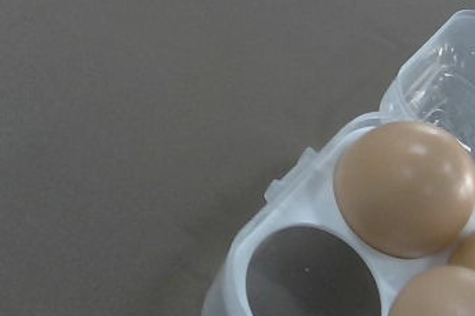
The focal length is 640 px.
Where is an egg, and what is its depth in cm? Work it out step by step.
Location: (403, 181)
Opposite edges: (359, 139), (456, 237)
Apparent size = √((456 - 359)² + (237 - 139)²) = 138 px
True size ≈ 4.1 cm
Depth = focal length × true size / apparent size = 640 × 4.1 / 138 = 19.0 cm
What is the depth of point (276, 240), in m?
0.22
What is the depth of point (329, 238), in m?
0.20
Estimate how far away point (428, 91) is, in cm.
29.1
